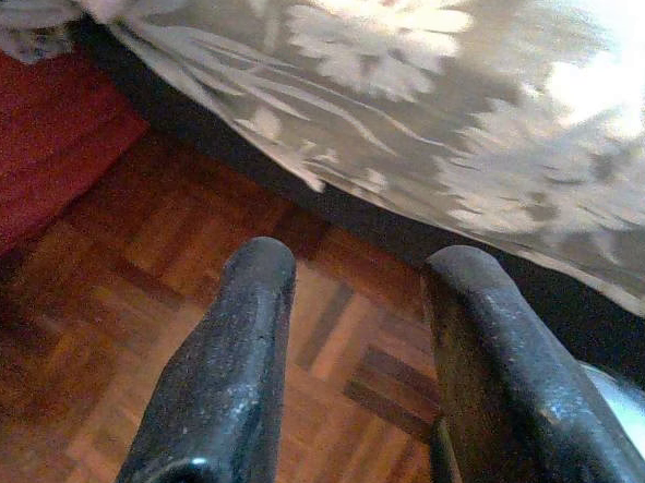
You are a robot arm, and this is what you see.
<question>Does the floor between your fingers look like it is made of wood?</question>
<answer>Yes, it does.</answer>
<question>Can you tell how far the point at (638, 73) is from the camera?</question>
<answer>8.7 in</answer>
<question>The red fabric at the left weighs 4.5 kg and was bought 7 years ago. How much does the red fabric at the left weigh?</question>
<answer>4.5 kg</answer>
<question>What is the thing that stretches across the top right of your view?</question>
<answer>It is a greyish-beige cloth with a pattern of white flowers and leaves.</answer>
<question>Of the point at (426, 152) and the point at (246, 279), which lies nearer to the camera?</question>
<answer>The point at (246, 279)</answer>
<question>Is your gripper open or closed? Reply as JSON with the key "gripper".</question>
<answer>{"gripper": "open"}</answer>
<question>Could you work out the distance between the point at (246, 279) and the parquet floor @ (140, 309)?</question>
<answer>26.3 in</answer>
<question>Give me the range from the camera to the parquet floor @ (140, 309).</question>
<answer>26.8 in</answer>
